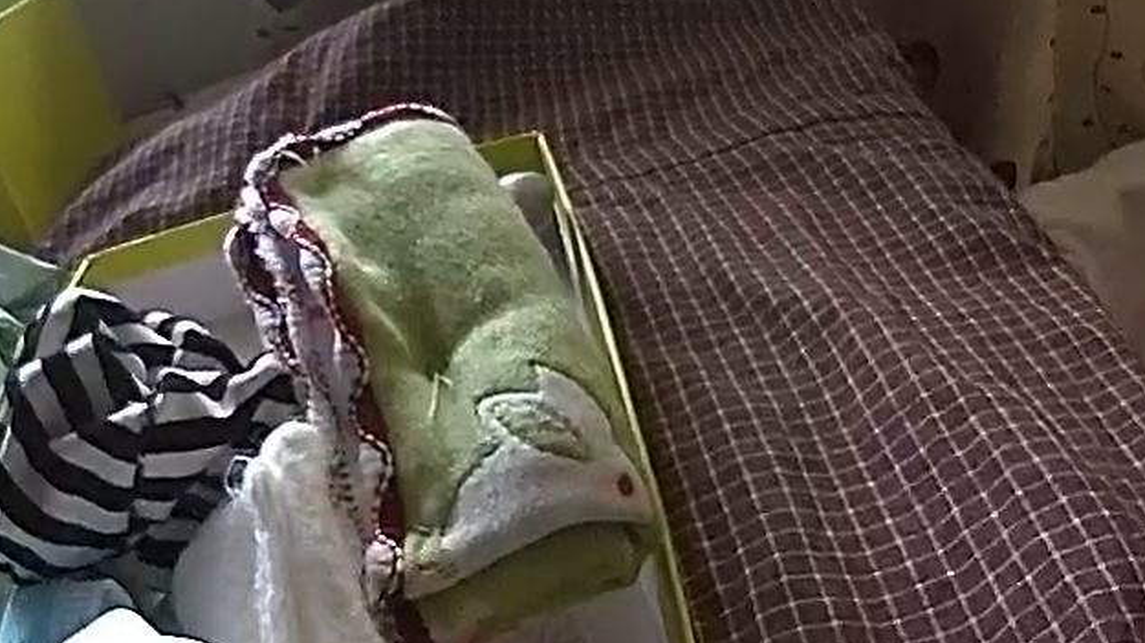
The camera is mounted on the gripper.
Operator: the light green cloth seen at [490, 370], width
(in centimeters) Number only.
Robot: 4.0
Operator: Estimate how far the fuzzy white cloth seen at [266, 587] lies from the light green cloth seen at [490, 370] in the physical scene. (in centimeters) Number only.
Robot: 5.4
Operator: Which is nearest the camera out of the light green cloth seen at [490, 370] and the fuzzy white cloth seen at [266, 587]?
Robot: fuzzy white cloth
